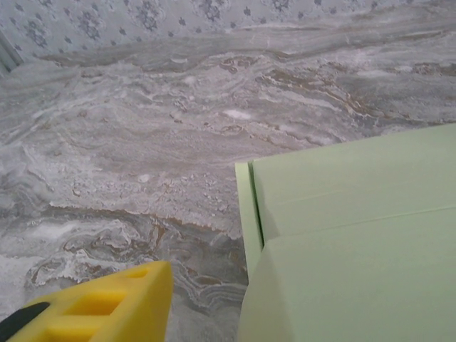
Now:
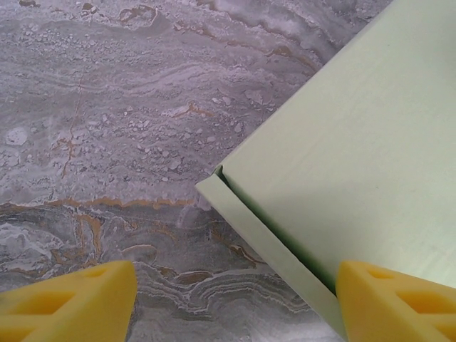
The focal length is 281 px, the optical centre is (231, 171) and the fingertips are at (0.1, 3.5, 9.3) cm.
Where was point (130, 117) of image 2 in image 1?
[206, 178]
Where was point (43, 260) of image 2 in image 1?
[125, 244]
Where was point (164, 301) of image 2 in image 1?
[182, 290]
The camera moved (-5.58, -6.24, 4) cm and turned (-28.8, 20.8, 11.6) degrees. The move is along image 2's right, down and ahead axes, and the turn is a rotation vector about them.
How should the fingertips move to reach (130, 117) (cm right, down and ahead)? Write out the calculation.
In image 1: (206, 178)
Lens distortion: small
With the camera's turn undone = (206, 178) rotated by (28.8, -20.8, -11.6) degrees = (68, 36)
Shift in y = 36 - 117 = -81 px
Pixels from centre = 36 - 171 = -135 px
Depth = (focal length * move down - pixels from centre * move ahead) / shift = (281 * (-6.24) - (-135) * 4) / (-81) = (-1753.44 - (-540)) / (-81) = -1213.44 / (-81) = 15.0 cm
Right of the camera = (x - centre x) * depth / focal length = (130 - 231) * 15.0 / 281 = -5.4 cm
Down from the camera = (y - centre y) * depth / focal length = (117 - 171) * 15.0 / 281 = -2.9 cm
Offset = (right, down, depth) - fingertips = (-5.4, -2.9, 15.0) - (0.1, 3.5, 9.3) = (-5.5, -6.4, 5.7) cm
Would closing now pinch that exact spot? no
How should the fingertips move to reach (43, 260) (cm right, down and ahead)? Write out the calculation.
In image 1: (125, 244)
Lens distortion: small
With the camera's turn undone = (125, 244) rotated by (28.8, -20.8, -11.6) degrees = (-6, 136)
Shift in y = 136 - 260 = -124 px
Pixels from centre = 136 - 171 = -35 px
Depth = (focal length * move down - pixels from centre * move ahead) / shift = (281 * (-6.24) - (-35) * 4) / (-124) = (-1753.44 - (-140)) / (-124) = -1613.44 / (-124) = 13.0 cm
Right of the camera: about -8.9 cm
Down from the camera: about 4.2 cm
Offset = (right, down, depth) - fingertips = (-8.9, 4.2, 13.0) - (0.1, 3.5, 9.3) = (-9.0, 0.7, 3.7) cm
Would closing now pinch that exact spot? no
